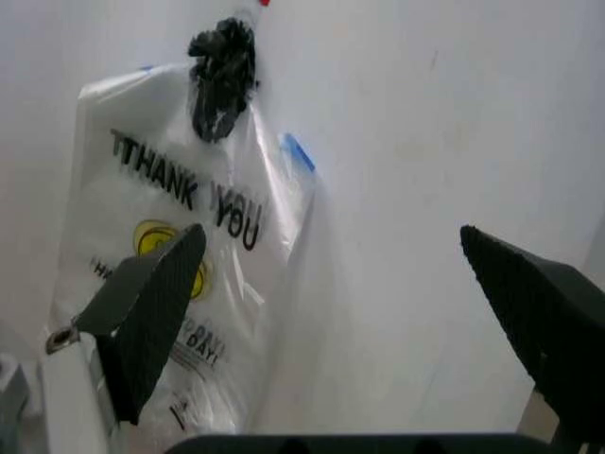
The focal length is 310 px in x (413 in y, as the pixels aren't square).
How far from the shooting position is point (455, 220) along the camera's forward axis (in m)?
0.41

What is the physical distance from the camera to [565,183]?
0.38 meters

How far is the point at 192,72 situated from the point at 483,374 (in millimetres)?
500

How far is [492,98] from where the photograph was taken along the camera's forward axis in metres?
0.39

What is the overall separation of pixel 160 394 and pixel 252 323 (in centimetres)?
16.7

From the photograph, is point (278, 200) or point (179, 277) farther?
point (278, 200)

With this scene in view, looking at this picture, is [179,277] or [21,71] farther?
[21,71]

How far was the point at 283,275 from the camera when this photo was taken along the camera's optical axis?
0.37 m

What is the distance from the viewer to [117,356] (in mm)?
70

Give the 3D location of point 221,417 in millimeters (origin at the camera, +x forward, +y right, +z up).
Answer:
(386, -99, -178)

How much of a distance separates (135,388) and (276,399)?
410 mm

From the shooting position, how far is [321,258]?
1.425 feet

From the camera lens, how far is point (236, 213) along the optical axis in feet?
1.34

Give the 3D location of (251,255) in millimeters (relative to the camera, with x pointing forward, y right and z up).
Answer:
(390, -61, -25)

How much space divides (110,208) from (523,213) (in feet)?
1.85

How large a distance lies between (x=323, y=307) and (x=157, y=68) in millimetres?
336

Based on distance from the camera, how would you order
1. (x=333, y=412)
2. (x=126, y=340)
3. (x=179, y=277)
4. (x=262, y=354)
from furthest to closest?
(x=333, y=412) > (x=262, y=354) > (x=179, y=277) > (x=126, y=340)

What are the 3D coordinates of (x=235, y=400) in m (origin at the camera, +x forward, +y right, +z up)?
(0.385, -0.081, -0.161)

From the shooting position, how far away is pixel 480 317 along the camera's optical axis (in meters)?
0.41

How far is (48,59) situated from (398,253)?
0.59m

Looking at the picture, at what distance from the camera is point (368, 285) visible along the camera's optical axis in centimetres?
42.6

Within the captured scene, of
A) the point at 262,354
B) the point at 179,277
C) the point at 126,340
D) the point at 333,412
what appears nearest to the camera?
the point at 126,340
